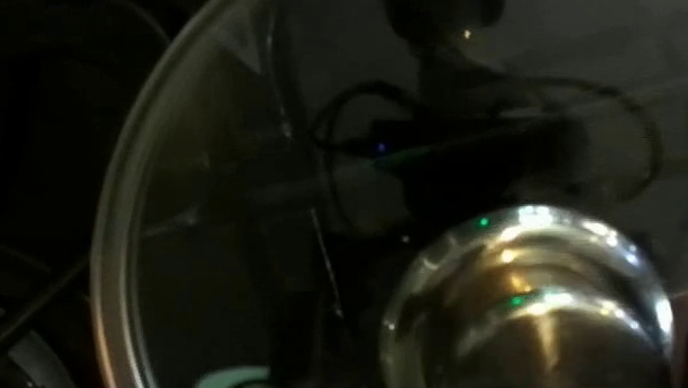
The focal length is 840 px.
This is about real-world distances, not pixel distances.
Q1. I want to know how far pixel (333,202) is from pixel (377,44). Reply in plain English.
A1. Somewhere around 4.0cm.

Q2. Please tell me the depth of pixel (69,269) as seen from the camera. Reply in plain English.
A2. Looks like 20.2cm.

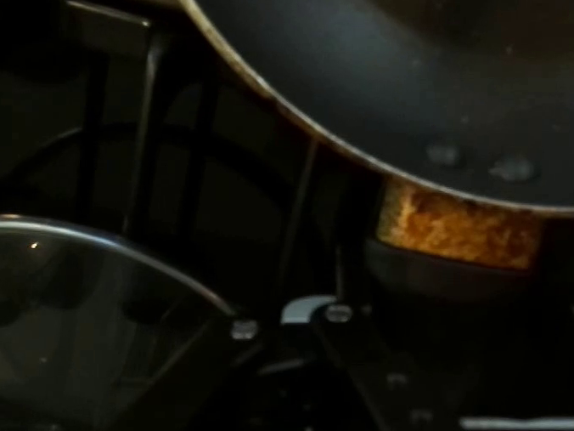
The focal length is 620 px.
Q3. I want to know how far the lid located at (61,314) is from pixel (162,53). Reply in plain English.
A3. Somewhere around 9.2cm.

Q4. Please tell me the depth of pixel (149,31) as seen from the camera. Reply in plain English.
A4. Looks like 20.0cm.

